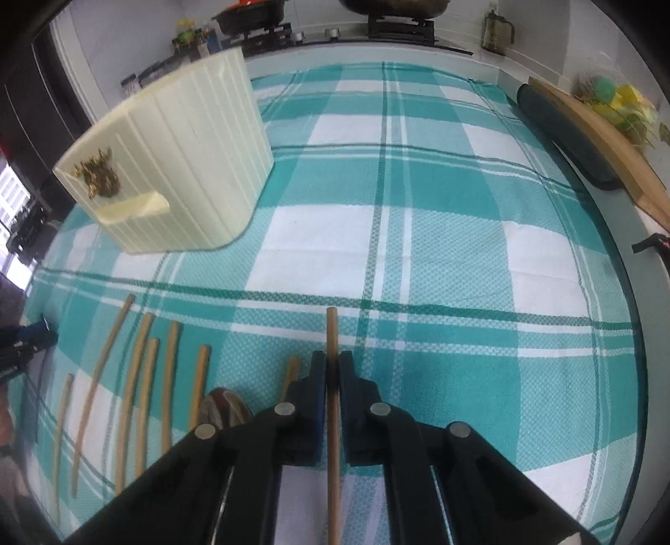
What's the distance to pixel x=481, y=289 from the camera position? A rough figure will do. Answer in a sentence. The distance between the lens and pixel x=481, y=289 is 14 centimeters.
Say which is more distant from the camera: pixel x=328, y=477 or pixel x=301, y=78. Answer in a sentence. Between pixel x=328, y=477 and pixel x=301, y=78, the greater distance from the camera belongs to pixel x=301, y=78.
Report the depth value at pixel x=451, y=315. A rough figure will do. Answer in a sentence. Relative to the camera, pixel x=451, y=315 sits at a depth of 13 centimeters.
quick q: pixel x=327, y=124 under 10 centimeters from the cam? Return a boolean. False
